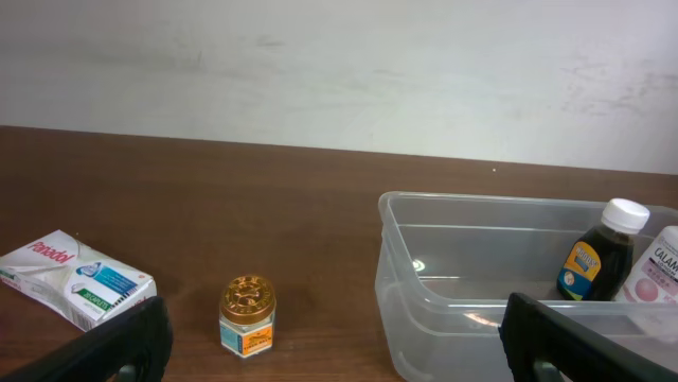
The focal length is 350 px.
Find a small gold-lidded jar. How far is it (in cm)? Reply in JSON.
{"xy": [248, 296], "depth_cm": 24.6}
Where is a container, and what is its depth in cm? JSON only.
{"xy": [474, 248], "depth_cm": 34.8}
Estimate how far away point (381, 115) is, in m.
0.613
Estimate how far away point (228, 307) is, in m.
0.239
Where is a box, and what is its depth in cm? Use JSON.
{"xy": [88, 287], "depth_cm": 25.7}
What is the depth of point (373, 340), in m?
0.290
